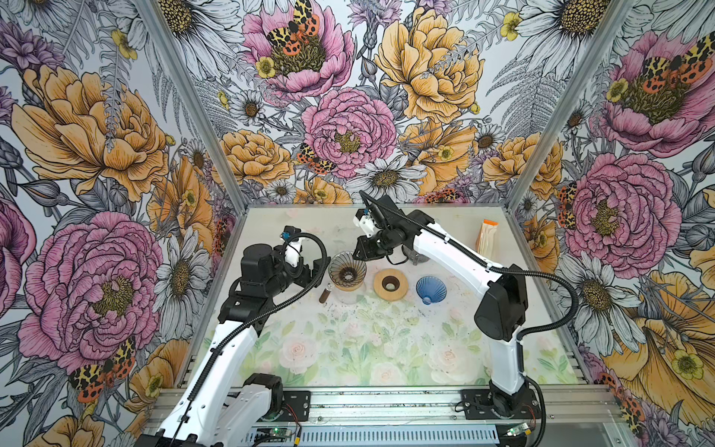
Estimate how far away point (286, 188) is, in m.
1.214
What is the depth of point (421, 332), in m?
0.888
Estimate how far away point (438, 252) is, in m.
0.582
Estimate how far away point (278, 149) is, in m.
1.067
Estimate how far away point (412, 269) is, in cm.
101.5
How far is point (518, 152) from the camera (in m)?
1.079
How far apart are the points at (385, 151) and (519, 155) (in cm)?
51.7
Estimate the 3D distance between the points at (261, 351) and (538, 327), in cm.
73.6
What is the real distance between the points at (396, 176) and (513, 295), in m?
0.722
